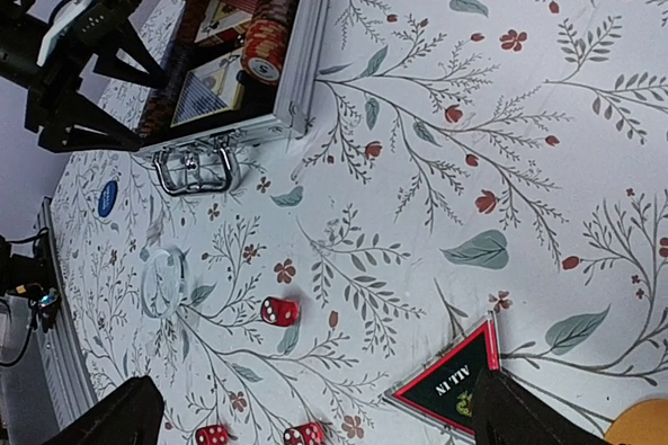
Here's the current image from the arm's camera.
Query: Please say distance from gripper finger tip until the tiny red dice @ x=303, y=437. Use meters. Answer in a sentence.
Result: I'd put it at 0.119 meters.
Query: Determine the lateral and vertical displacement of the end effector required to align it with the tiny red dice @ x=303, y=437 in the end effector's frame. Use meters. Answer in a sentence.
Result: Go 0.004 meters left and 0.107 meters down.
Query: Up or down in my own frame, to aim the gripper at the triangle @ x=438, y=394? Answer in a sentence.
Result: Shift down.
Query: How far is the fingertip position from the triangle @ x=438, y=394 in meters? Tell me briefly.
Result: 0.098 meters, roughly.
